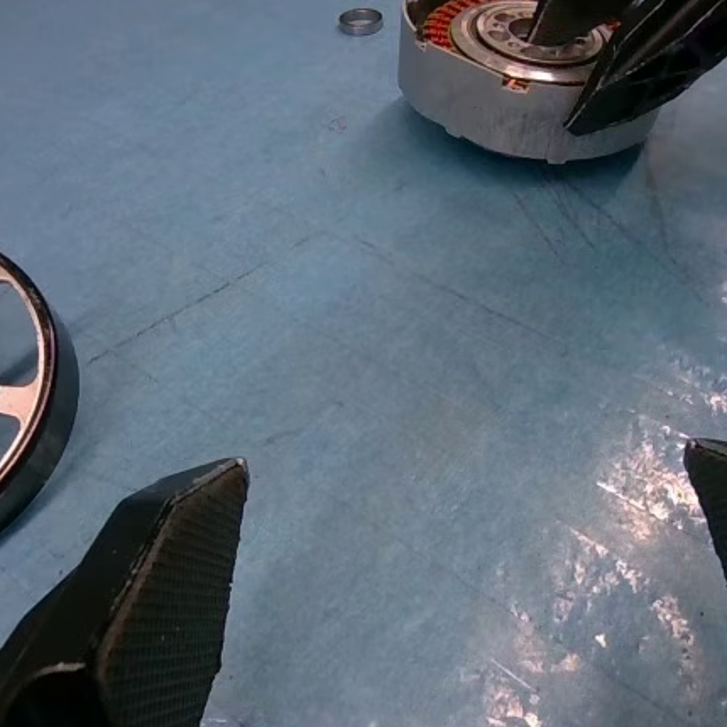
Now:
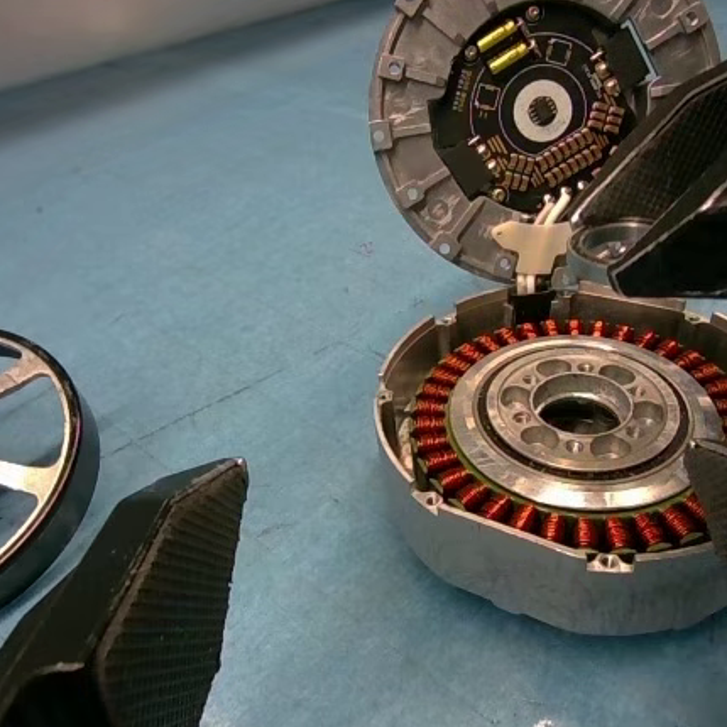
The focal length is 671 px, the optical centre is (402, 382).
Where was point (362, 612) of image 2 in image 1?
[382, 519]
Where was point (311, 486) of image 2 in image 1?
[312, 389]
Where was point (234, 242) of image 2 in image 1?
[188, 119]
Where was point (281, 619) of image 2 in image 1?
[299, 531]
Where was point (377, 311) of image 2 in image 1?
[359, 196]
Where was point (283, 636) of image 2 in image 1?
[303, 548]
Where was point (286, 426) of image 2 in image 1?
[276, 326]
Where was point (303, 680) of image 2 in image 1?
[330, 591]
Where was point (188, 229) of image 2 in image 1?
[133, 103]
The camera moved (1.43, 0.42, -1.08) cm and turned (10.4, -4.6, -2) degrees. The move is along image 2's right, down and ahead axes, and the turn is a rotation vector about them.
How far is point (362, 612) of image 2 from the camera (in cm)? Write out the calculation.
In image 1: (382, 519)
Lens distortion: small
With the camera's turn undone = (382, 519) rotated by (-10.4, 4.6, 2) degrees = (429, 653)
Parallax in x = 429 - 362 = 67 px
Pixels from centre = 429 - 402 = 27 px
Depth = (focal length * move right - pixels from centre * move ahead) / parallax = (671 * 1.43 - 27 * (-1.08)) / 67 = (959.53 - (-29.16)) / 67 = 988.69 / 67 = 14.8 cm
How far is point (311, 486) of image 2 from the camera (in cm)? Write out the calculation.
In image 1: (312, 389)
Lens distortion: small
With the camera's turn undone = (312, 389) rotated by (-10.4, 4.6, 2) degrees = (363, 510)
Parallax in x = 363 - 311 = 52 px
Pixels from centre = 363 - 402 = -39 px
Depth = (focal length * move right - pixels from centre * move ahead) / parallax = (671 * 1.43 - (-39) * (-1.08)) / 52 = (959.53 - 42.12) / 52 = 917.41 / 52 = 17.6 cm
